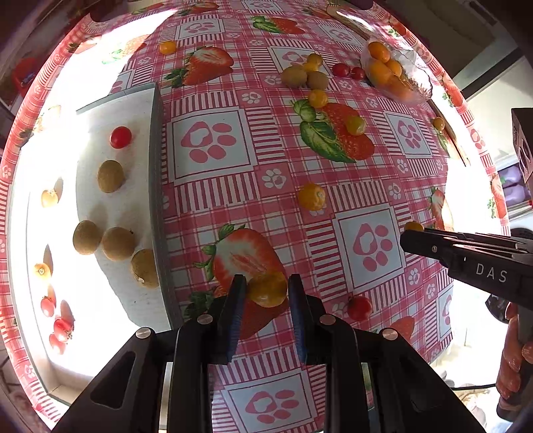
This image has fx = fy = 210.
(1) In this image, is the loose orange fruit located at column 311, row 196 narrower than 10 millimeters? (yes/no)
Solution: no
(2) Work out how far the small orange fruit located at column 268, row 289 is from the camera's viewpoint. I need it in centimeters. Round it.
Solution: 11 centimeters
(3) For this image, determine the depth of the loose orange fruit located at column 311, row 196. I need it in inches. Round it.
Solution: 6 inches
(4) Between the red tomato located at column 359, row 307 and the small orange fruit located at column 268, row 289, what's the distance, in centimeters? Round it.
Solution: 9 centimeters
